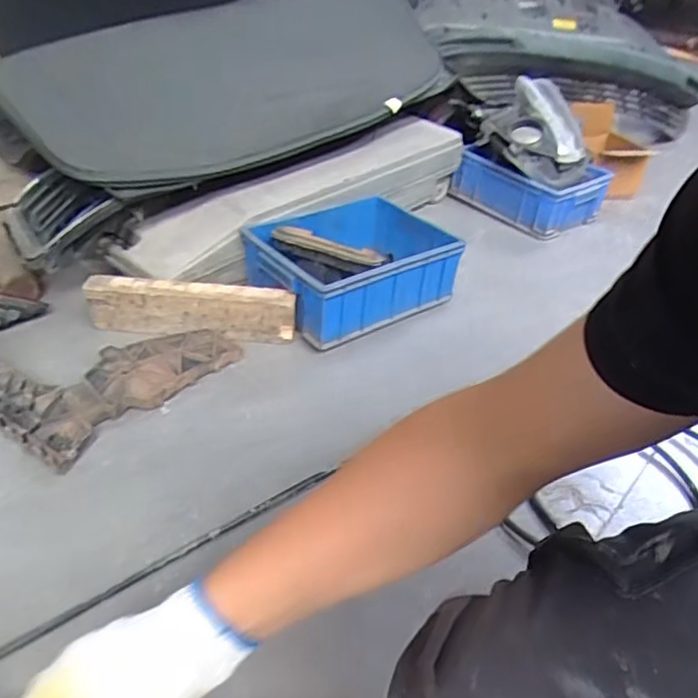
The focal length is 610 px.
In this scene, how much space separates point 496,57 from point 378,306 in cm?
102.1

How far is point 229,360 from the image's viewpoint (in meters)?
1.058

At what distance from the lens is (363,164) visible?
1430mm

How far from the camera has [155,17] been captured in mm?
1431

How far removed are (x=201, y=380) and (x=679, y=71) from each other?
2.136 m

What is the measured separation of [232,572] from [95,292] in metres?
0.831

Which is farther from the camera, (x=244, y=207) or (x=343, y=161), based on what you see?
(x=343, y=161)

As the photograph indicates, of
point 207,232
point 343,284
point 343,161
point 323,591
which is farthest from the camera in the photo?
point 343,161

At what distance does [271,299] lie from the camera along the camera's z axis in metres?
1.078

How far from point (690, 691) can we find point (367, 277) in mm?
868

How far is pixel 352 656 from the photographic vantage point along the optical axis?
62.1 cm

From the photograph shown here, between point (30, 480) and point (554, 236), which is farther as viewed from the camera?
point (554, 236)

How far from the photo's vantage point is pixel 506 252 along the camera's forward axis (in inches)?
57.74

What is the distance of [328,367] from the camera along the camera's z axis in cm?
108.7

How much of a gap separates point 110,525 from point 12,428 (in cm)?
23.6

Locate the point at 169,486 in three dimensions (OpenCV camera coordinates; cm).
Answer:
(-24.6, 18.8, 84.1)

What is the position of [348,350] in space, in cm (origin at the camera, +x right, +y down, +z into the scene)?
(-0.1, 0.2, 112.2)

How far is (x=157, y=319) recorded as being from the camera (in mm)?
1126

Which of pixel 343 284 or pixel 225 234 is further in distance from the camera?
pixel 225 234

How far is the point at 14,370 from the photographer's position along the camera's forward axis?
38.42 inches

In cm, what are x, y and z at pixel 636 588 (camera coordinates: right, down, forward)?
(13.3, 11.1, 28.5)

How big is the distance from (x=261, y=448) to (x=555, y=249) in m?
0.965

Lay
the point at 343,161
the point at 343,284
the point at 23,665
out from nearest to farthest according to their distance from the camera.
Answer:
1. the point at 23,665
2. the point at 343,284
3. the point at 343,161
